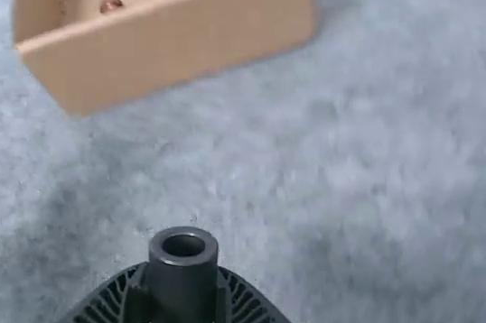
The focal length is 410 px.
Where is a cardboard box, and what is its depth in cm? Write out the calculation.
Pixel: (95, 59)
Edge pixels: (19, 53), (272, 53)
Size in pixels = 272 - 19 = 253 px
Actual size: about 16.3 cm
Distance = focal length * actual size / size in pixels = 410 * 16.3 / 253 = 26.4 cm
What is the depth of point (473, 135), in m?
0.229
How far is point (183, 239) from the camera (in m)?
0.123
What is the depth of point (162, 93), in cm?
29.6
